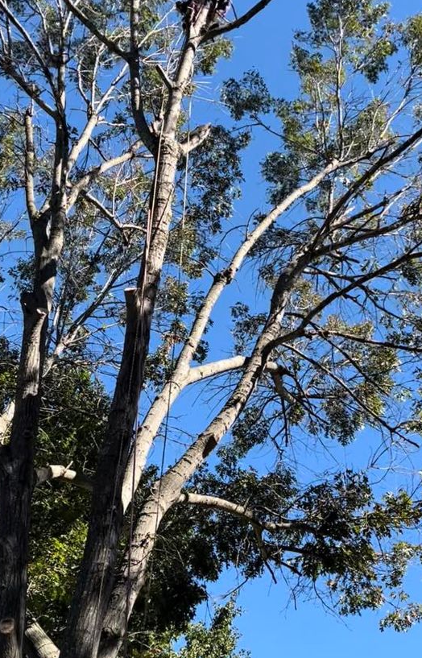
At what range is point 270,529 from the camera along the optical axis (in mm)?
6101

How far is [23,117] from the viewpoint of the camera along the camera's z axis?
29.4ft

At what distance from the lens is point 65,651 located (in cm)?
393

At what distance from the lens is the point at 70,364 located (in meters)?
8.52

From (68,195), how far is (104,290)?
2688 millimetres

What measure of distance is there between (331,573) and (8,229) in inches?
249

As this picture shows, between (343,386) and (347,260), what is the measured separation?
138 centimetres

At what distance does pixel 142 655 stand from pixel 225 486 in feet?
5.67

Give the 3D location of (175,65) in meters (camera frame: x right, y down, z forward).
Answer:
(-0.41, -2.98, 8.80)

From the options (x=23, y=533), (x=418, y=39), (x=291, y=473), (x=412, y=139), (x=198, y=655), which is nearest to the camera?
(x=23, y=533)

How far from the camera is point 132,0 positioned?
634 centimetres

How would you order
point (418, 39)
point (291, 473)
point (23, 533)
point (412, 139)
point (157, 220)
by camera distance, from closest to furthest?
point (23, 533), point (157, 220), point (412, 139), point (291, 473), point (418, 39)

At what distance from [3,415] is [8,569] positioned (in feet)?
10.9

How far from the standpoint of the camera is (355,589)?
6912mm

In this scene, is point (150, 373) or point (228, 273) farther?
point (150, 373)

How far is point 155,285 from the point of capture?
198 inches

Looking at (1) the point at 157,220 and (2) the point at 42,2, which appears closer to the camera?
(1) the point at 157,220

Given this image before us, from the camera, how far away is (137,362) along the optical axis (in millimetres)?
4652

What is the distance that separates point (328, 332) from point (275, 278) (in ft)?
8.01

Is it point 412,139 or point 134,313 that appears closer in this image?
point 134,313

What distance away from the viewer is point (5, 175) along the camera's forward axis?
410 inches

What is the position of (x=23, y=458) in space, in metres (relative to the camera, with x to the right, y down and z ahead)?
(-1.11, 0.77, 4.72)

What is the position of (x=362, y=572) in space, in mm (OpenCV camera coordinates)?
(1305, 2088, 6811)
